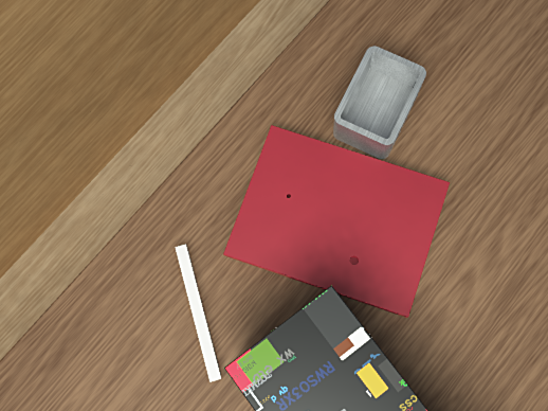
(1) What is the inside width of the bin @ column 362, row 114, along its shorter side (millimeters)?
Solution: 48 mm
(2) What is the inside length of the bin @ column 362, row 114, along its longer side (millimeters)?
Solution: 72 mm
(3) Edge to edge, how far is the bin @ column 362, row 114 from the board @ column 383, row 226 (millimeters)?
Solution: 5 mm
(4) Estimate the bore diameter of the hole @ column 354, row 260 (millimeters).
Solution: 8 mm
